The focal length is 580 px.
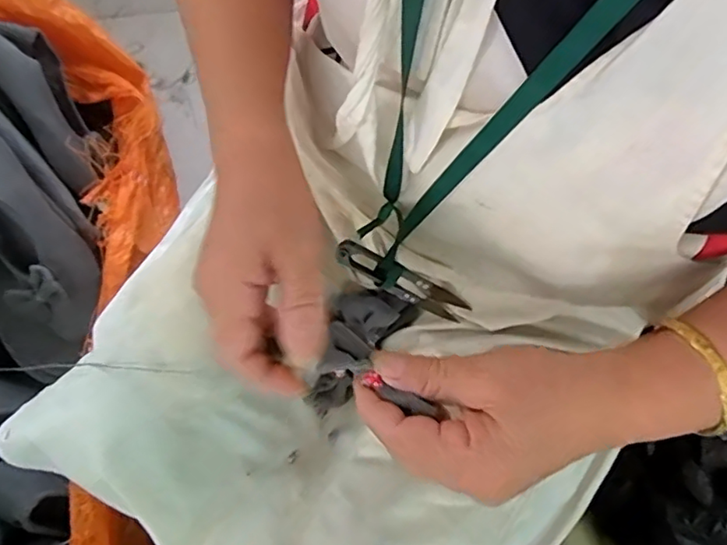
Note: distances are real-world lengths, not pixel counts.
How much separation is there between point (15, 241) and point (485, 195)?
530mm

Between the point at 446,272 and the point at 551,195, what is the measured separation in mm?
134

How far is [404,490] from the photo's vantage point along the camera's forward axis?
0.378 m

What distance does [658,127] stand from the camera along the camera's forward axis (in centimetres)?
20.6

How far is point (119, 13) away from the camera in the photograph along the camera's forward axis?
107.6 centimetres

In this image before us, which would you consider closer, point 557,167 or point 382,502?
point 557,167

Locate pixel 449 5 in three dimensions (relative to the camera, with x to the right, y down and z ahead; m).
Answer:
(0.031, -0.097, 0.213)

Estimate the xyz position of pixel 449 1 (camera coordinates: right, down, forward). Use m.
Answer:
(0.031, -0.098, 0.213)

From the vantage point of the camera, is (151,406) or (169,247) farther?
(169,247)

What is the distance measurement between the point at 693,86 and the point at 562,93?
43mm

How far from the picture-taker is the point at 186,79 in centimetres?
101.1

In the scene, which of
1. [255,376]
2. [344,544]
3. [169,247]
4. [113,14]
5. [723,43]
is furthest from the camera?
[113,14]

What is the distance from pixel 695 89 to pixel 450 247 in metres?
0.172

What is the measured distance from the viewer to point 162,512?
387 mm

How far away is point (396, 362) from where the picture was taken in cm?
30.0

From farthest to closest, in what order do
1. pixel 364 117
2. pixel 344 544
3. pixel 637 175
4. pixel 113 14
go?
1. pixel 113 14
2. pixel 344 544
3. pixel 364 117
4. pixel 637 175

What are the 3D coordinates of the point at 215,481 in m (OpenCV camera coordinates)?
(-0.107, 0.151, 0.410)

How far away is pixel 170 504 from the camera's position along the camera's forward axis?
1.280ft

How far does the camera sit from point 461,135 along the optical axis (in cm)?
26.4

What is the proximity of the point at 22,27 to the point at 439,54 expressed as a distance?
61.0cm

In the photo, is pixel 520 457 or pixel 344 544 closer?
pixel 520 457

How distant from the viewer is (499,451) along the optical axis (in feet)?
0.885

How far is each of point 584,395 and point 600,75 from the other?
145mm
